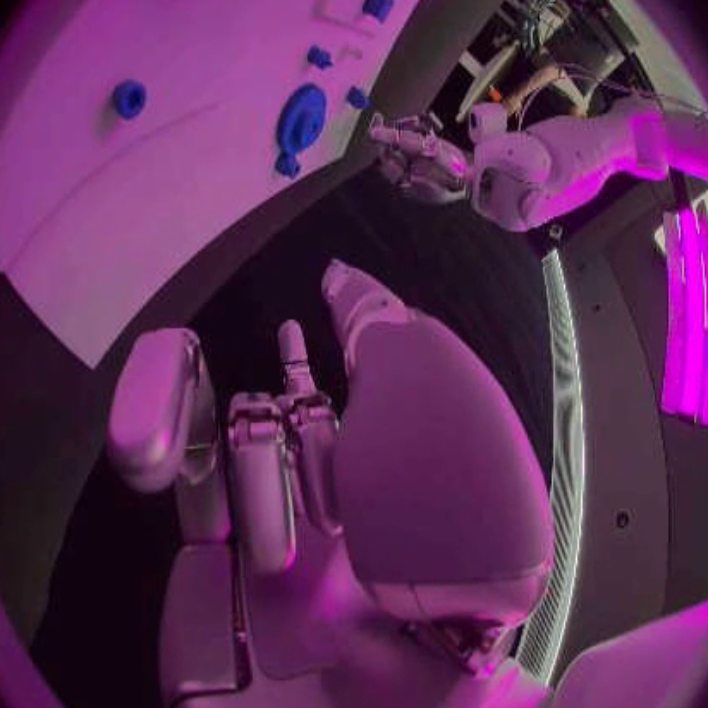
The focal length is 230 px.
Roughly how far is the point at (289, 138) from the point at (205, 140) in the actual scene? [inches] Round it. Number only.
3
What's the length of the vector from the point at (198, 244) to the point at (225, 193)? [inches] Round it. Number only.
2
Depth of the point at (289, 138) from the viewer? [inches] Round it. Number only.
7
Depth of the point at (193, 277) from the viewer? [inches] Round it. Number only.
8
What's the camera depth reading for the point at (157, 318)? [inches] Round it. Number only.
7
